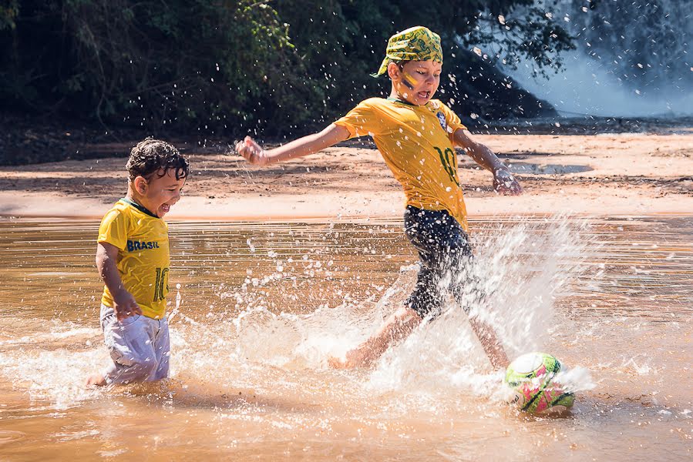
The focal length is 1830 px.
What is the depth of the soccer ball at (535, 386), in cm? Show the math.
Edge pixels: (514, 396), (575, 396)
Actual size ~ 26.0 cm
Size in the image = 575 - 514 = 61 px
Depth = focal length * actual size / size in the image = 1830 * 26.0 / 61 = 780.0 cm
